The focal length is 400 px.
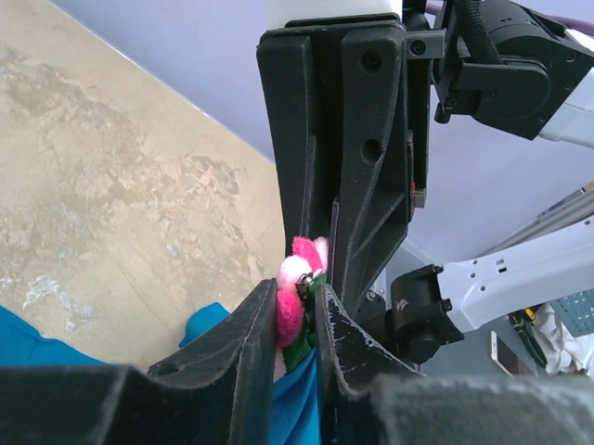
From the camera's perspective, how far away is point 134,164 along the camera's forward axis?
46.2 cm

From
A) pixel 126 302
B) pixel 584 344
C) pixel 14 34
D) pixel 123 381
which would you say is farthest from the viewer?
pixel 584 344

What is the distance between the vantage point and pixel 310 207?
0.16 m

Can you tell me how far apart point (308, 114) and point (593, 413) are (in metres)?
0.14

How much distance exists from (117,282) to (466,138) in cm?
53.2

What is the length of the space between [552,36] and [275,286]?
21.4 cm

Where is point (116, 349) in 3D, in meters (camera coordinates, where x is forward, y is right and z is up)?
(0.342, -0.152, -0.107)

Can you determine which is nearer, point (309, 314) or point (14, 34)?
point (309, 314)

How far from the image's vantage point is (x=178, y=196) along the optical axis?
47.8 centimetres

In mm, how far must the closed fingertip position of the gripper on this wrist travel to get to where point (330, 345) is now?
63

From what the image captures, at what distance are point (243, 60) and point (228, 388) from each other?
0.59m

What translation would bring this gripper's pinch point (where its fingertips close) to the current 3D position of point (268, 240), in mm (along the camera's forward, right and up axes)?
(386, -37, 1)

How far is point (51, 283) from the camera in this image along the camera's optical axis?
0.34 m

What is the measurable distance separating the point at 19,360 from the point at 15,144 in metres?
0.21

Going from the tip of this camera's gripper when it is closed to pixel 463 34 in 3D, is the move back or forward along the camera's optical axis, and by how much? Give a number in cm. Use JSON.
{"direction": "forward", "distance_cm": 6.3}

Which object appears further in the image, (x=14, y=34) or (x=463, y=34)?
(x=14, y=34)

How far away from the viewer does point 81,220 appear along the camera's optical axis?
15.18 inches

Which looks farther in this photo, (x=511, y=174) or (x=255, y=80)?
(x=511, y=174)

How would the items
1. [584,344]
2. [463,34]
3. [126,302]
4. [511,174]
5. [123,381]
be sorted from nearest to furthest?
[123,381] → [463,34] → [126,302] → [511,174] → [584,344]

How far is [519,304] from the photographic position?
408mm

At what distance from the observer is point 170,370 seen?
7.1cm

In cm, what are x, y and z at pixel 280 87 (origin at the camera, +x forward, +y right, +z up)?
(16.1, -0.6, 5.4)

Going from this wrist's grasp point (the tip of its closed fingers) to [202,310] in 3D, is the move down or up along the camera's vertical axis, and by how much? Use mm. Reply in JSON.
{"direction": "down", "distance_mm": 61}

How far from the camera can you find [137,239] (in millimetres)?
412

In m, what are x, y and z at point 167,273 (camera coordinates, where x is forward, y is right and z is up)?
(0.412, -0.131, -0.051)

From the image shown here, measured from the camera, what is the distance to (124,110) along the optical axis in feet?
1.64

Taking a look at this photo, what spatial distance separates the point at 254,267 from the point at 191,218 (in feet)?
0.31
